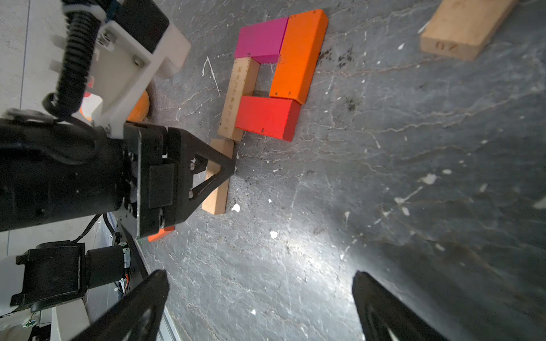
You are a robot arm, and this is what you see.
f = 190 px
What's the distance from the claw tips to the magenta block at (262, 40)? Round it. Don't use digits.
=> Eighteen centimetres.
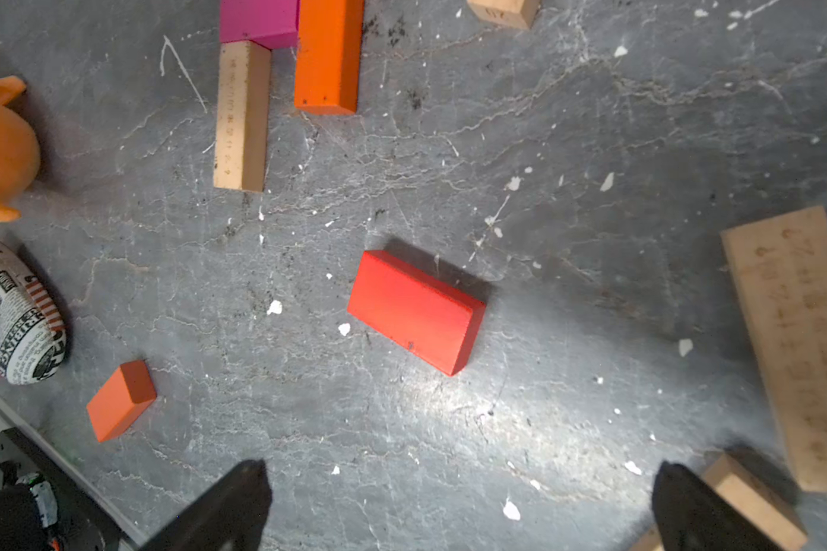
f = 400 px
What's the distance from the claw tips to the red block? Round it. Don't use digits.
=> Nine centimetres.
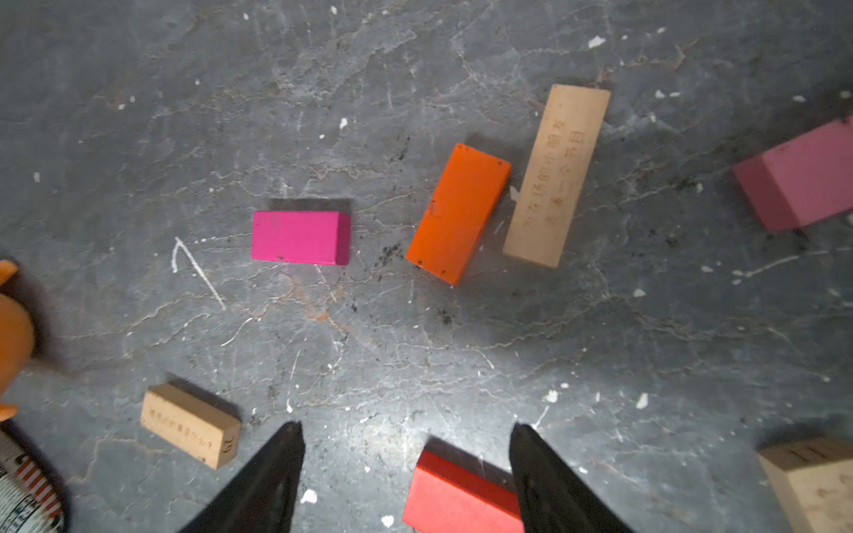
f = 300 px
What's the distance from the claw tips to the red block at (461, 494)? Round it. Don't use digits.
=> Seven centimetres.
